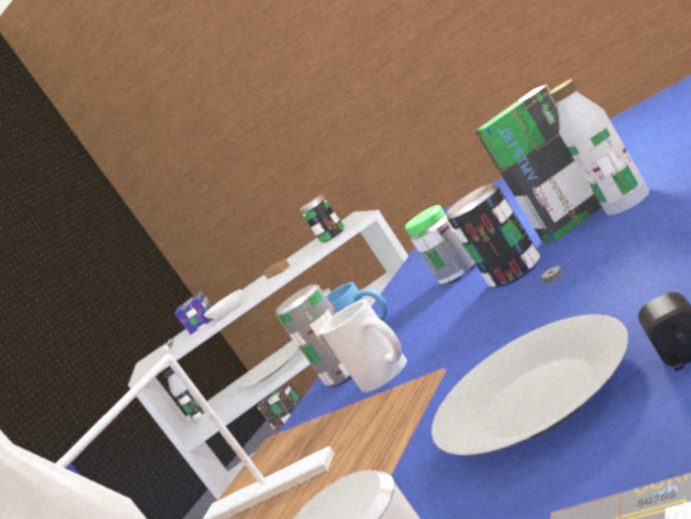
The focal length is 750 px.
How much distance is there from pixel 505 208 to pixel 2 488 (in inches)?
27.29

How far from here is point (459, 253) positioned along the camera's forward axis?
1046 mm

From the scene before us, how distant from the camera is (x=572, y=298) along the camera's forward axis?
0.747 metres

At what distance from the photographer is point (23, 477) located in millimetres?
304

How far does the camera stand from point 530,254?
89.9 centimetres

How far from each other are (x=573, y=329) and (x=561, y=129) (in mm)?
339

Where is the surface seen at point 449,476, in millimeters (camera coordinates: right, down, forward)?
(81, 170, 581)

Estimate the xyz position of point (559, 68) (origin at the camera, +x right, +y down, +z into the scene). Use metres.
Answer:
(0.798, -0.712, 2.783)

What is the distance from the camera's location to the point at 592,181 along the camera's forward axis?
2.944ft

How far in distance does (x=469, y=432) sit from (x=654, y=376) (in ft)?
0.503

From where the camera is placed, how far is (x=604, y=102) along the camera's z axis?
9.072ft

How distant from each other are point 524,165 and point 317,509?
2.146 ft

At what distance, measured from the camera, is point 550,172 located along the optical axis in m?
0.937

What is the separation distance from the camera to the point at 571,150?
35.31 inches

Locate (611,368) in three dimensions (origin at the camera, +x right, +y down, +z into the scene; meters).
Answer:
(0.193, 0.079, 0.537)

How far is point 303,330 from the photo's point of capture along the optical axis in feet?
3.076
